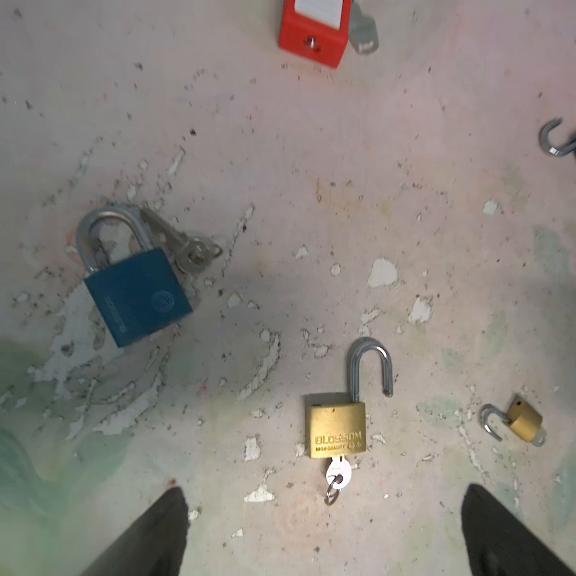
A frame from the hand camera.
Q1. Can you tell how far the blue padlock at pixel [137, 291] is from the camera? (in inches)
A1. About 6.2 inches

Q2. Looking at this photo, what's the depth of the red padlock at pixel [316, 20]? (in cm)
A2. About 18.4 centimeters

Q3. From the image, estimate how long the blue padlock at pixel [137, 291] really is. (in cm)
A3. About 6.6 centimeters

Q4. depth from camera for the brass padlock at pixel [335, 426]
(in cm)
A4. About 18.5 centimeters

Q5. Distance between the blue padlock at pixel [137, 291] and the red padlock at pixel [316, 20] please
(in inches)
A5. About 6.8 inches

